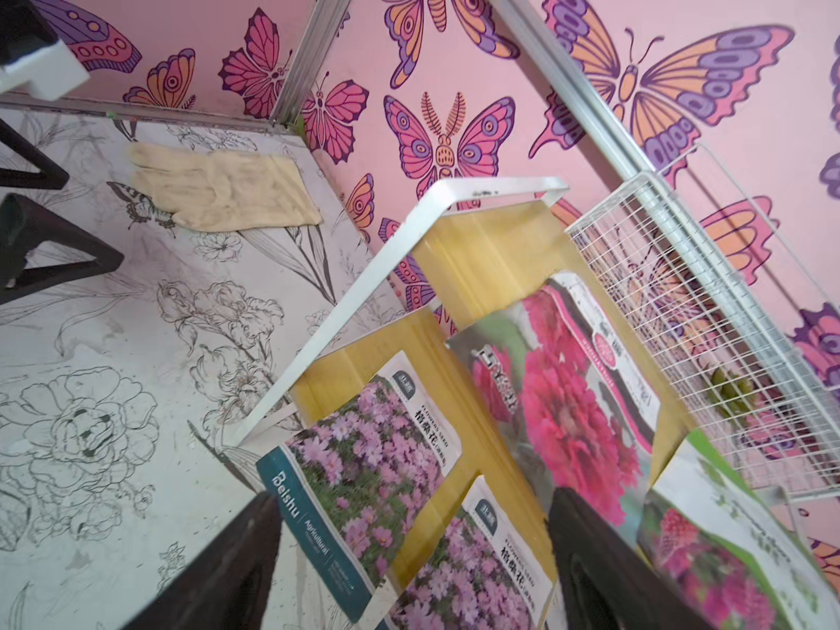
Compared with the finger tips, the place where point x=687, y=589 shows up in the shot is lower.
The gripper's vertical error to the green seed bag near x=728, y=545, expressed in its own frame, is 0.092 metres down.
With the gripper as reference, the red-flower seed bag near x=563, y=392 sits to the right.
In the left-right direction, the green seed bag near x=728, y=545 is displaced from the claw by 0.158 metres right.
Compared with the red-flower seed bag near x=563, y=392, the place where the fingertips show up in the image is lower.
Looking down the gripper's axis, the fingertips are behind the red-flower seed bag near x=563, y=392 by 0.078 metres.
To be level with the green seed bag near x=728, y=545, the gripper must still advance 0.050 metres.
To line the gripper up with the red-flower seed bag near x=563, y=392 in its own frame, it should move 0.072 metres right and 0.024 metres down.
